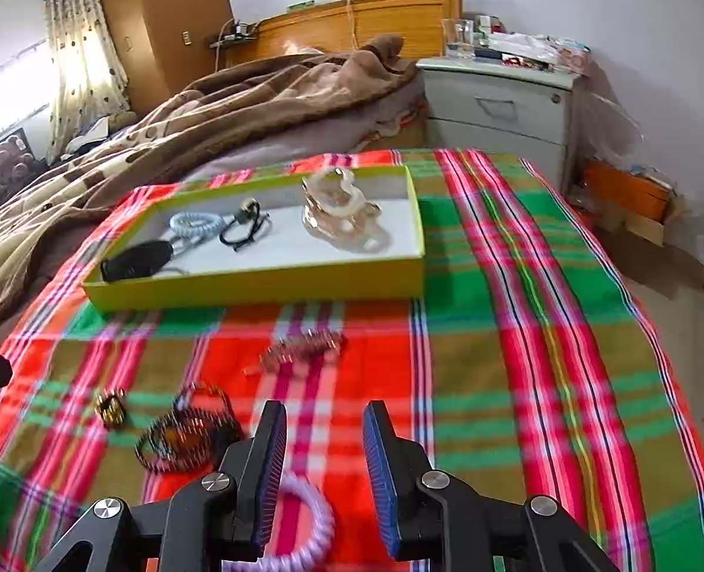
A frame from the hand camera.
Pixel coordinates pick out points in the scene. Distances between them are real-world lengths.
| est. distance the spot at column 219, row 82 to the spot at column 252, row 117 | 85.1 cm |
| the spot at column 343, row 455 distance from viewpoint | 15.6 cm |
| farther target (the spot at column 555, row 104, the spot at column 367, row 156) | the spot at column 555, row 104 |
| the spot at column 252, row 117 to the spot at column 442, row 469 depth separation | 53.7 cm |
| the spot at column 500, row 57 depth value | 80.7 cm |
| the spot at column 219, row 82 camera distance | 127.5 cm |
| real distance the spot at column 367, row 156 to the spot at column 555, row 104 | 56.9 cm |
